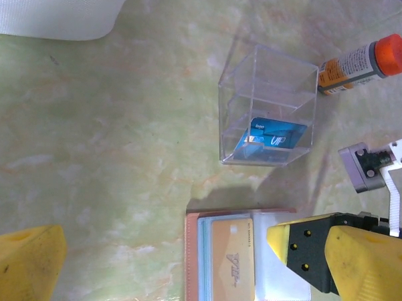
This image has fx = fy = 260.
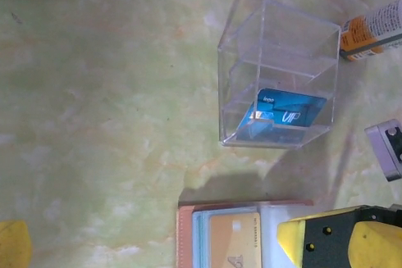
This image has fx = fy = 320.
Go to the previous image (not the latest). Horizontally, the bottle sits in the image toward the right.
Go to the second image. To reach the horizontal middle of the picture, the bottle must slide left.
